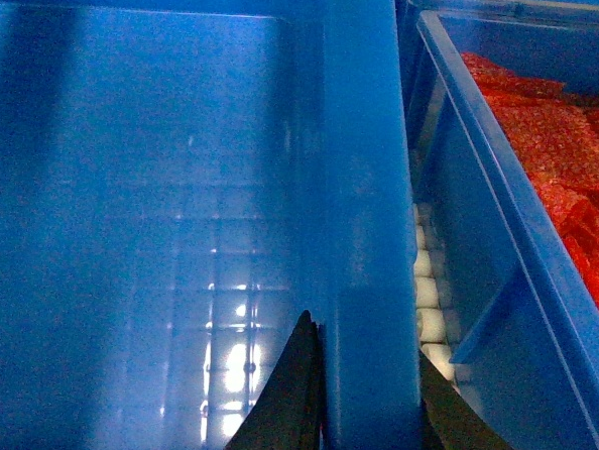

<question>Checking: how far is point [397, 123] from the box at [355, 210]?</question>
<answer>Approximately 20 mm.</answer>
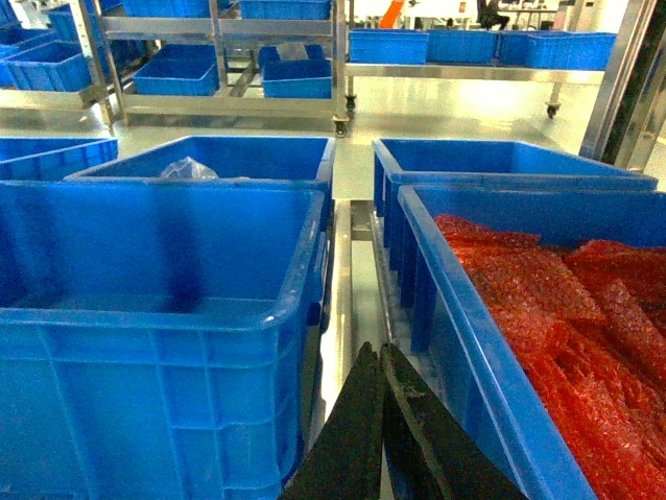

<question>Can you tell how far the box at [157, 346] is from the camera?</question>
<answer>Approximately 231 mm.</answer>
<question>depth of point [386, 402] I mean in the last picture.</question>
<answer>Approximately 80 mm.</answer>
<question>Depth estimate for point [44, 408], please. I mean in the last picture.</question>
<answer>Approximately 252 mm.</answer>
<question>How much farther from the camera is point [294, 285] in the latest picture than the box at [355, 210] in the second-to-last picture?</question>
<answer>210 mm.</answer>
